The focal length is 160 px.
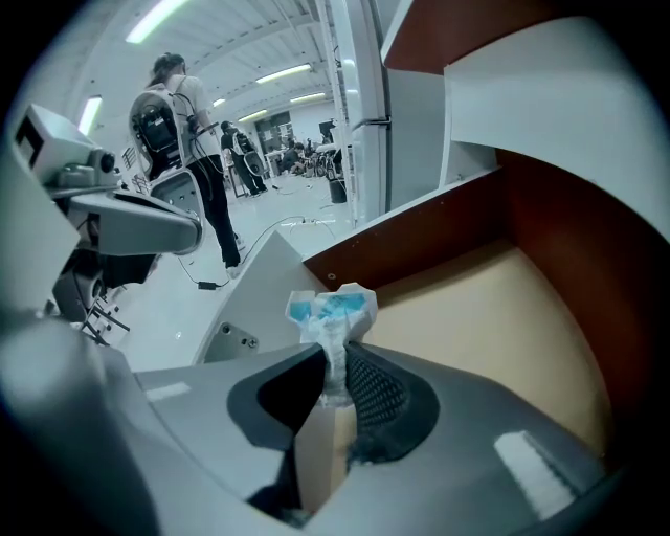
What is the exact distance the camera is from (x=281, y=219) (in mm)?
1647

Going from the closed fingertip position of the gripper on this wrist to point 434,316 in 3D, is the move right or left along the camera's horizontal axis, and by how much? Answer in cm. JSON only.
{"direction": "right", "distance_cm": 11.9}

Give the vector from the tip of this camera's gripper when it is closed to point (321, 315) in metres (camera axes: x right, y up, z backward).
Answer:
(-0.005, 0.017, -0.003)

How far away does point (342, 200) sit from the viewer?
171.6 centimetres

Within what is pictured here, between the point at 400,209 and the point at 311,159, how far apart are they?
393.1 centimetres

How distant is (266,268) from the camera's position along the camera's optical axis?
154 millimetres

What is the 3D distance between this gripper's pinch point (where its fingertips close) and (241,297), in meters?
0.08

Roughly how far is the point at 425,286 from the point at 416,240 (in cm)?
6.4

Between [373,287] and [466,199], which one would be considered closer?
[466,199]

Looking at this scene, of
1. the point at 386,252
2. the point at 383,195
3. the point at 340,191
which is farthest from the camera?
the point at 340,191

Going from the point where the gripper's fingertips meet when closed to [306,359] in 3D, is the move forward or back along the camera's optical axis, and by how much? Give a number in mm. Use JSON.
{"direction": "back", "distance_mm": 26}

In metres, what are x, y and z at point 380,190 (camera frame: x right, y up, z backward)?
(0.099, 0.177, -0.343)

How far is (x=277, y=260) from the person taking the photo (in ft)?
0.57

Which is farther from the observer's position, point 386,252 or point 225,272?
point 225,272

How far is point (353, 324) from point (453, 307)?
0.432 feet

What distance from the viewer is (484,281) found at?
0.15m

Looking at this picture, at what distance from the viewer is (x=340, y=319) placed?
10.8 centimetres

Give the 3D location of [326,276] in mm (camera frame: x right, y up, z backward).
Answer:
(-18, -17, -230)

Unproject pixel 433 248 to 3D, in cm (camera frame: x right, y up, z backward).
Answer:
(12.5, 2.2, -18.8)

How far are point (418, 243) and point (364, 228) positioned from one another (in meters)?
0.07

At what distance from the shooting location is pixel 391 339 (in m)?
0.17

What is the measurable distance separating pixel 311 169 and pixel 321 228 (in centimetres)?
271.9

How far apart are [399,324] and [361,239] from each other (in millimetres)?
115

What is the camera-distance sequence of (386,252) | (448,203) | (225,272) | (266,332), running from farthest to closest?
(225,272)
(386,252)
(448,203)
(266,332)

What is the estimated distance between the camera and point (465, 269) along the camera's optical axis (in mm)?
173

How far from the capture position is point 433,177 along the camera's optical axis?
0.31 m

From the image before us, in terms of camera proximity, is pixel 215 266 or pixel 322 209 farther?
pixel 322 209
